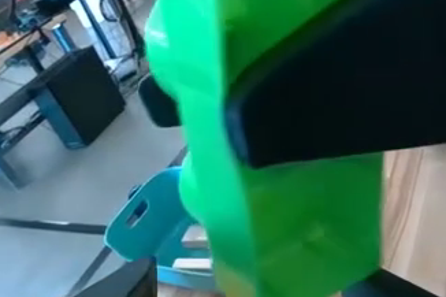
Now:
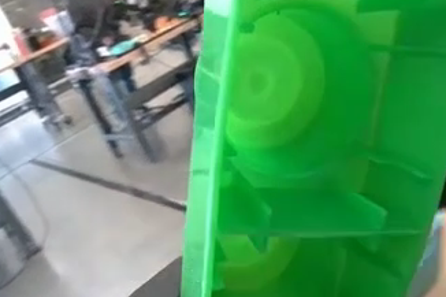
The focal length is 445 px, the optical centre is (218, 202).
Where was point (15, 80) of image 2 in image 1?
out of view
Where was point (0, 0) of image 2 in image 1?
out of view
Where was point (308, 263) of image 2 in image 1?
moved
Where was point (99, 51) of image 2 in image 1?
out of view
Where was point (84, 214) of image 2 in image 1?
out of view
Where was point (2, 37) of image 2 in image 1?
out of view
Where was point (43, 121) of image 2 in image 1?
out of view
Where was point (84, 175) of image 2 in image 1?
out of view
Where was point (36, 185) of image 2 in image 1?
out of view
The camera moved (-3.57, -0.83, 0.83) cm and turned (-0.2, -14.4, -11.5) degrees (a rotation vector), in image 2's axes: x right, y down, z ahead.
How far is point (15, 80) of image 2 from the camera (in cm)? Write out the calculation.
In image 1: out of view, so can't triangulate
Depth: about 406.7 cm
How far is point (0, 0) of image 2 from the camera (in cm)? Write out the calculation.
In image 1: out of view, so can't triangulate
Depth: about 390.9 cm
